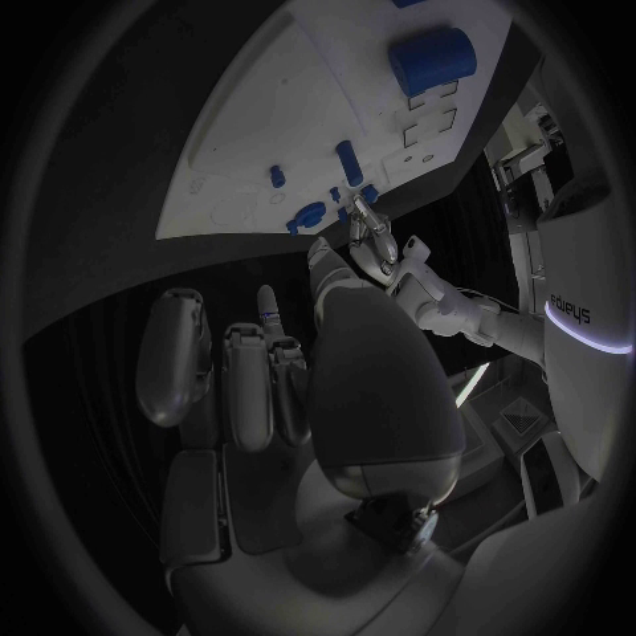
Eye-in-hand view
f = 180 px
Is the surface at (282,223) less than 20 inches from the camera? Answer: yes
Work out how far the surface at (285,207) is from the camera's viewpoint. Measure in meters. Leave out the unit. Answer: 0.261
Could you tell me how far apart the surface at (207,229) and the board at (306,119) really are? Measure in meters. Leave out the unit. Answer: 0.180
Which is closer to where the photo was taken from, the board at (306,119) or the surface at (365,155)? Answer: board at (306,119)
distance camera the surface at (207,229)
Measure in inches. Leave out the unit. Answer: 8.3
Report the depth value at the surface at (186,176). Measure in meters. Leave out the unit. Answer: 0.113
